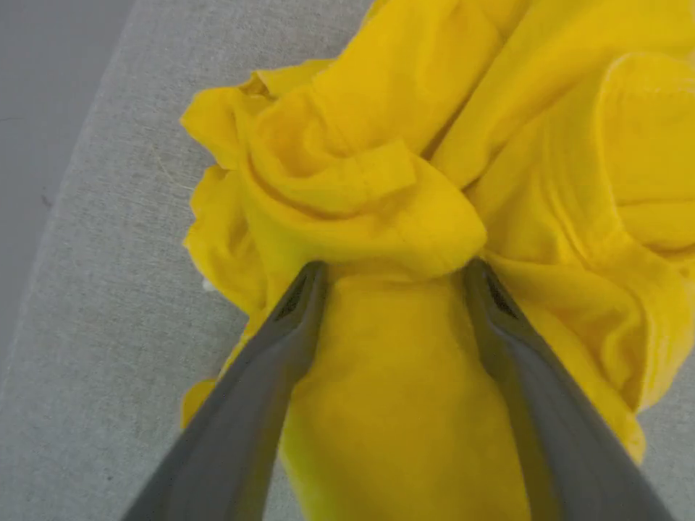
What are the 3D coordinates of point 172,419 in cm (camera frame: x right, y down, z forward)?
(-7.1, 6.5, 15.2)

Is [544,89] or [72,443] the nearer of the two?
[544,89]

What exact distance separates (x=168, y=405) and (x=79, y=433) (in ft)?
0.142

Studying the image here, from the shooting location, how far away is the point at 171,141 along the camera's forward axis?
0.157m

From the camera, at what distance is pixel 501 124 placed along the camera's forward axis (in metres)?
0.098

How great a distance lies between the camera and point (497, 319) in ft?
0.266

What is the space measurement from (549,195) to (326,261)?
0.065 meters

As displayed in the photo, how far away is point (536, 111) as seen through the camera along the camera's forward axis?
0.314 ft

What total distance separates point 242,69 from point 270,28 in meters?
0.022

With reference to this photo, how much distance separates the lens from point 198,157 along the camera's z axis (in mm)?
154

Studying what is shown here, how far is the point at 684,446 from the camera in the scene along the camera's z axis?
0.135m

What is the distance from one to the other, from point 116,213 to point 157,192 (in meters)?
0.020

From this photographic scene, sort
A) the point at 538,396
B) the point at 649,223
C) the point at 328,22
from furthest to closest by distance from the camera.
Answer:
the point at 328,22 > the point at 649,223 > the point at 538,396

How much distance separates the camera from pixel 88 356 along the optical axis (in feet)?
0.518

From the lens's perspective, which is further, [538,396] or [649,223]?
[649,223]

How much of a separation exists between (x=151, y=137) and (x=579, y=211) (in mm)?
169

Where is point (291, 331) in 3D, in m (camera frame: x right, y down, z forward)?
(-0.012, 0.016, 0.082)

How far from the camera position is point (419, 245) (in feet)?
0.307

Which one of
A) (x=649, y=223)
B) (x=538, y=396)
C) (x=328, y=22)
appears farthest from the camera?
(x=328, y=22)

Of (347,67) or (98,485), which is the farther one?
(98,485)

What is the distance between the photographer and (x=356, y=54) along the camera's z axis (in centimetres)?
10.4

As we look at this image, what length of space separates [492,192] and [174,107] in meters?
0.140

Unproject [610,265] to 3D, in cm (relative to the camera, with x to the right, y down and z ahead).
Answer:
(7.1, 0.1, 8.8)
